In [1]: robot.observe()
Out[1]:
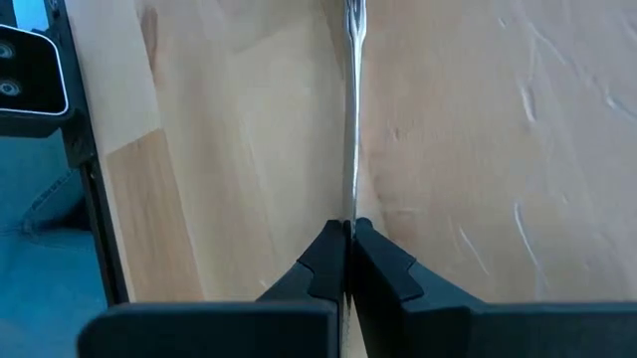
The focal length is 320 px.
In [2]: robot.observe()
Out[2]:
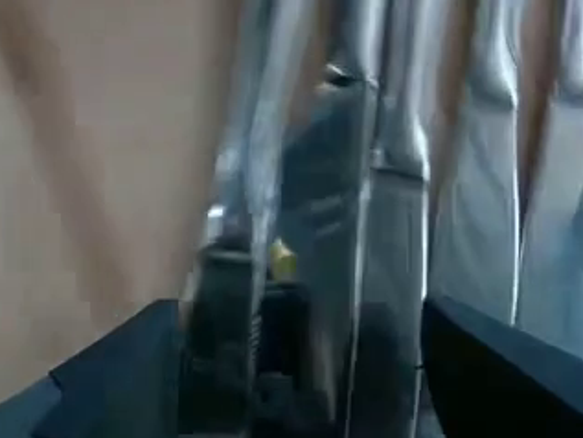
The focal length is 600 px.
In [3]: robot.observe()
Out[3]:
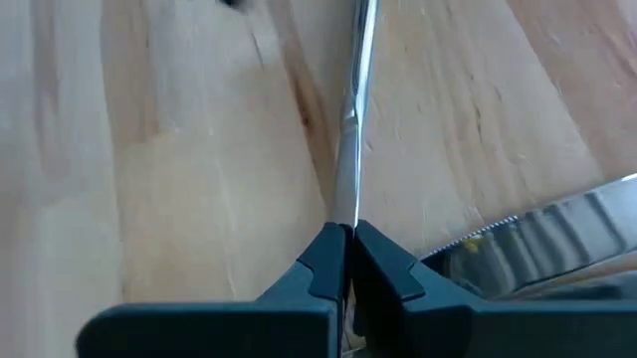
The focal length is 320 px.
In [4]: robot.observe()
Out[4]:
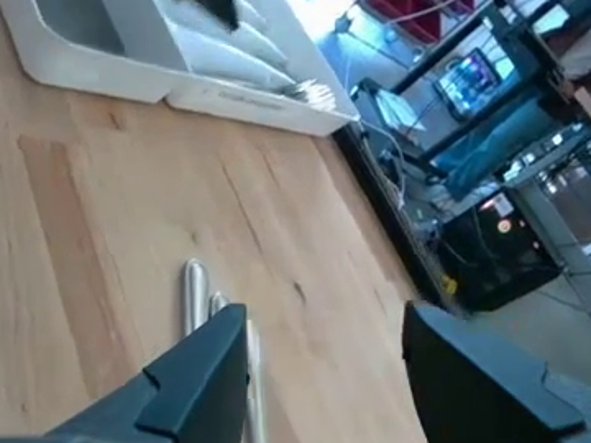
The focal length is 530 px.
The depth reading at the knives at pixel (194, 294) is 14 inches.
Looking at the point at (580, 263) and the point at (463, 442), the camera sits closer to the point at (463, 442).
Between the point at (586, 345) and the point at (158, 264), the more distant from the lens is the point at (586, 345).
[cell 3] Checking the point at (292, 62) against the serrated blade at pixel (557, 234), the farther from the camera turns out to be the point at (292, 62).
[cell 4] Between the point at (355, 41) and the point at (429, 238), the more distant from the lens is the point at (355, 41).
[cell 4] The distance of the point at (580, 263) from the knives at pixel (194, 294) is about 116 inches.
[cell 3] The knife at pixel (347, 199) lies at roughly 4 inches from the camera.
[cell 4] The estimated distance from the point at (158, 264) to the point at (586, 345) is 147 inches.
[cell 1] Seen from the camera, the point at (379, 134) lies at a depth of 4 inches.
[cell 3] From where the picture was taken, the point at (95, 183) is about 5 inches away.
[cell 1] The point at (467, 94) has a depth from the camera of 4 inches.
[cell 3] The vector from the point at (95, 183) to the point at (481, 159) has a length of 6 inches.
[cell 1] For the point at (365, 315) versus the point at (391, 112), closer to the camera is the point at (365, 315).
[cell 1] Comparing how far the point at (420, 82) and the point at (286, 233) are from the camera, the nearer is the point at (420, 82).
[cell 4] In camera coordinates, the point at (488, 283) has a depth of 107 inches.
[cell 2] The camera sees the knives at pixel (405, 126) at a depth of 5 inches.
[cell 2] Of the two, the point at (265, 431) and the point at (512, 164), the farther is the point at (512, 164).
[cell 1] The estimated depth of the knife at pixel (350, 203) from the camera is 5 inches.
